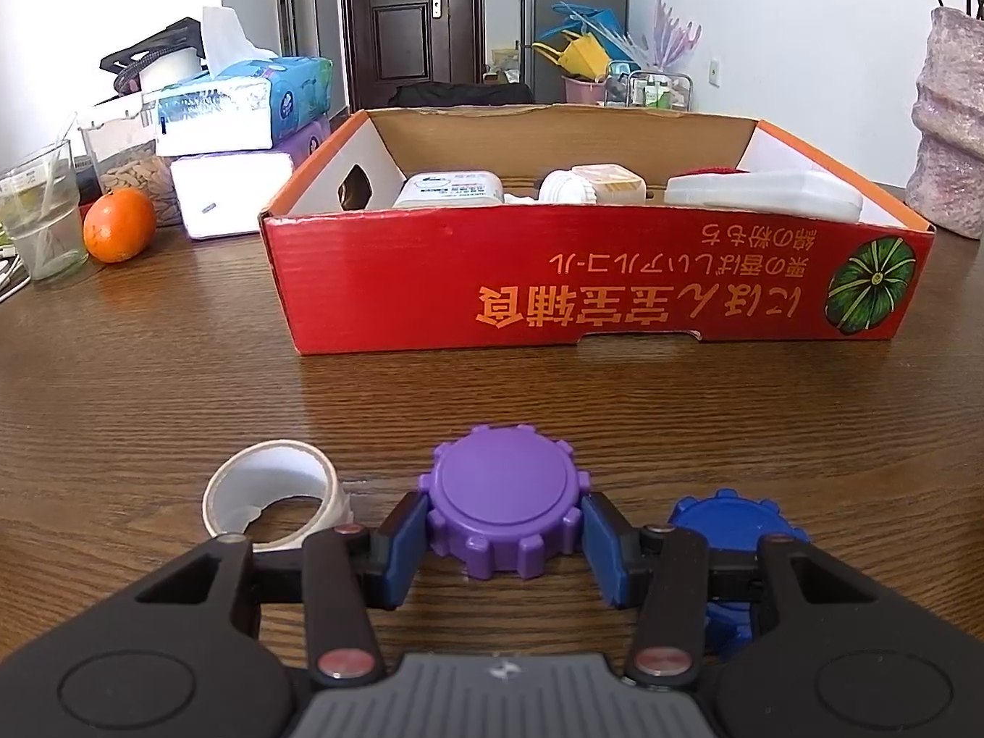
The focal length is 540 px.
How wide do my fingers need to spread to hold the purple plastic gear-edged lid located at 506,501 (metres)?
0.040 m

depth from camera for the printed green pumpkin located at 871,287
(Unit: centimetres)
22.5 cm

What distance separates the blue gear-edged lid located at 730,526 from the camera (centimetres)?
14.4 cm

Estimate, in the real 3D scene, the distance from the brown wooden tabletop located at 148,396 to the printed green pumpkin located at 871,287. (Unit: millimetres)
356 mm

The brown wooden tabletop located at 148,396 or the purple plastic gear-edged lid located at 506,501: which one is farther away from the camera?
the brown wooden tabletop

